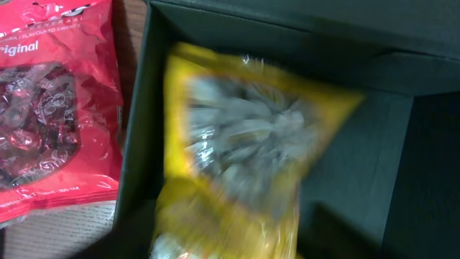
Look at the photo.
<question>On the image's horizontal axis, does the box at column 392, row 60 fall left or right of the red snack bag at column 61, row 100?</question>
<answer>right</answer>
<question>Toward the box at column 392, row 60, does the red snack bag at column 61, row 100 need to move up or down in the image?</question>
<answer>up</answer>
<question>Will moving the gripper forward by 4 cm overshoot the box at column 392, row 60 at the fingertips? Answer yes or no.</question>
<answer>no</answer>
